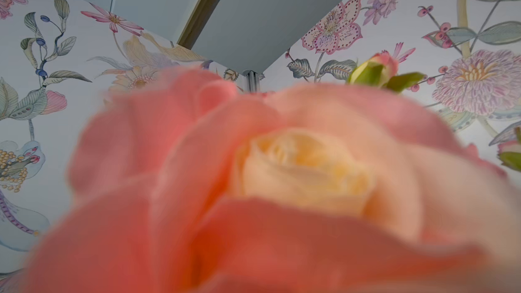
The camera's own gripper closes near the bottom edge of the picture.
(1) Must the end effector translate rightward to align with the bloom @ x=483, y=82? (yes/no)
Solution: yes
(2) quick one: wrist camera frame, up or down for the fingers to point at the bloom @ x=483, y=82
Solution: up
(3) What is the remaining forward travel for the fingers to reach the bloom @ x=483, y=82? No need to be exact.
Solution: 25 cm
